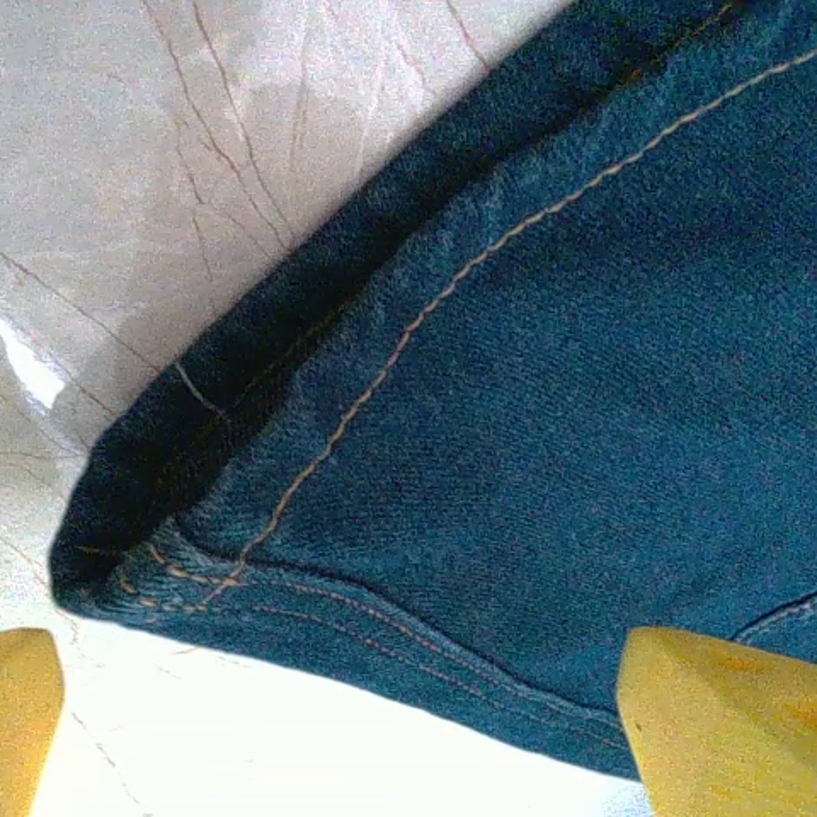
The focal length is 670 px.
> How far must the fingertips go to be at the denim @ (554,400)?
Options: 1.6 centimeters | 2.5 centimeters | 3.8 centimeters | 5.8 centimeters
5.8 centimeters
